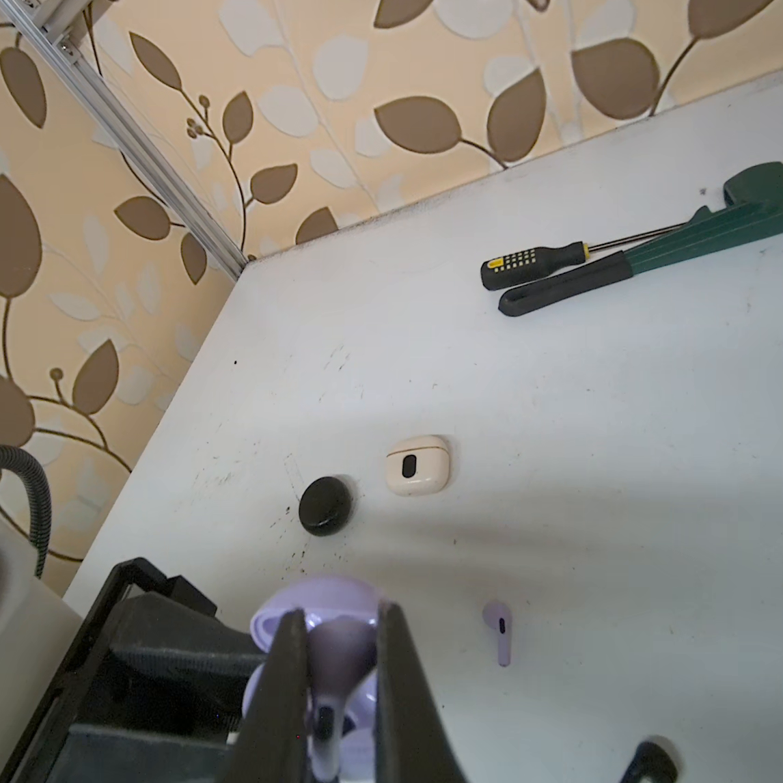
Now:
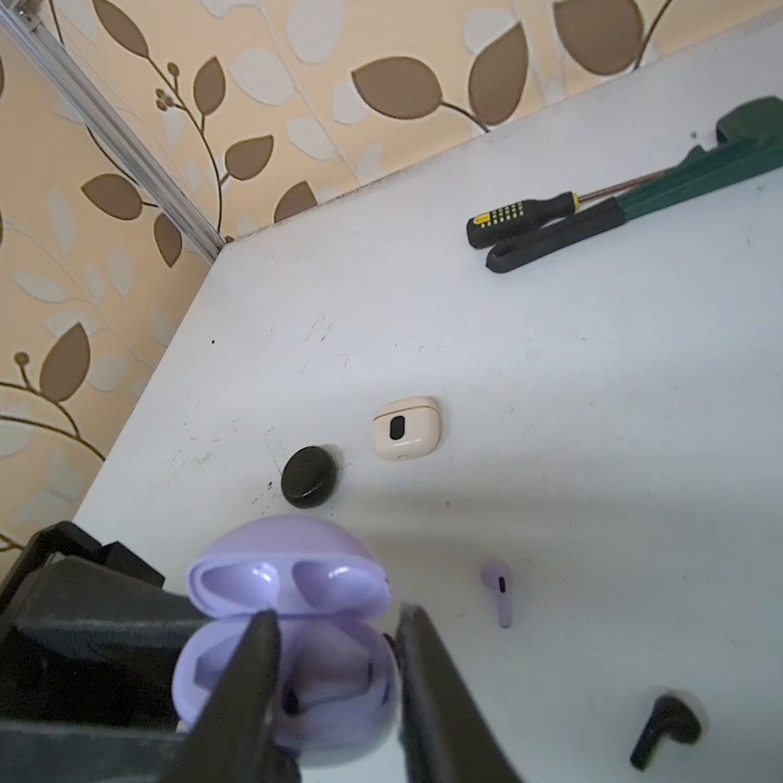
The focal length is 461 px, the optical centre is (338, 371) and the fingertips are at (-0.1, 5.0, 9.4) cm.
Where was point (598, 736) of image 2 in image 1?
[583, 775]
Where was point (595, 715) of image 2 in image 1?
[581, 756]
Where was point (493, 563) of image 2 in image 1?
[494, 604]
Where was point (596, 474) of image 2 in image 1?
[593, 524]
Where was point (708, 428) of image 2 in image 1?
[700, 487]
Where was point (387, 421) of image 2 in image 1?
[400, 459]
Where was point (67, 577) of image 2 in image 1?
[150, 610]
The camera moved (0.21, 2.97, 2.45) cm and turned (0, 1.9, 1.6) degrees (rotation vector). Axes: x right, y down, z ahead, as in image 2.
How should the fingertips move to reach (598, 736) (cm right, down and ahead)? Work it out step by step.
Match in image 1: (583, 775)
Lens distortion: small, but non-square pixels can throw off triangulation
Depth by eye ≈ 20.9 cm
Right of the camera ≈ 11.8 cm
Down from the camera ≈ 15.5 cm
From the fingertips = (right, down, depth) - fingertips = (11.8, 15.5, 20.9) - (-0.1, 5.0, 9.4) = (11.9, 10.5, 11.5) cm
If I closed now, would that point be between the fingertips? no
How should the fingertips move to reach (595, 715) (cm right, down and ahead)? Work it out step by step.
Match in image 1: (581, 756)
Lens distortion: small, but non-square pixels can throw off triangulation
Depth by eye ≈ 21.4 cm
Right of the camera ≈ 11.9 cm
Down from the camera ≈ 15.0 cm
From the fingertips = (right, down, depth) - fingertips = (11.9, 15.0, 21.4) - (-0.1, 5.0, 9.4) = (12.0, 10.0, 12.0) cm
If I closed now, would that point be between the fingertips? no
